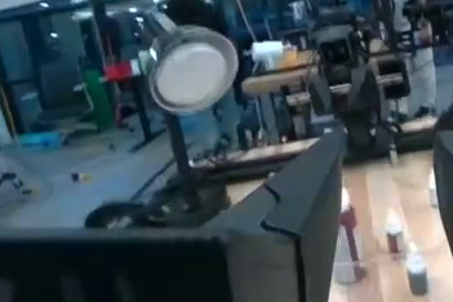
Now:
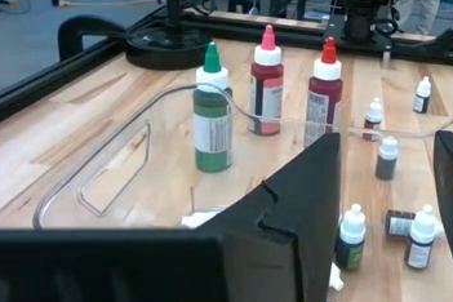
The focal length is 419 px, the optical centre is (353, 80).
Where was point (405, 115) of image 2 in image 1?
[424, 213]
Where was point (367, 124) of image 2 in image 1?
[390, 240]
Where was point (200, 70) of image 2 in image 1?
hidden
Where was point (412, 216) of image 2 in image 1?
out of view
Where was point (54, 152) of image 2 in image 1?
out of view
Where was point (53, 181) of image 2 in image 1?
out of view
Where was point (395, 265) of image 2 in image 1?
out of view
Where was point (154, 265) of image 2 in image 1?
on the gripper
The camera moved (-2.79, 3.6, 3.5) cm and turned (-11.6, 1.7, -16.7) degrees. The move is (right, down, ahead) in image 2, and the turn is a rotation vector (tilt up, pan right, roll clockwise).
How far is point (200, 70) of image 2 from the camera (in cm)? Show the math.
Same point in image 1: hidden, so can't triangulate
Depth by eye ≈ 36.7 cm
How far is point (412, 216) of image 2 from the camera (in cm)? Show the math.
Same point in image 1: out of view, so can't triangulate
Depth by eye ≈ 33.8 cm
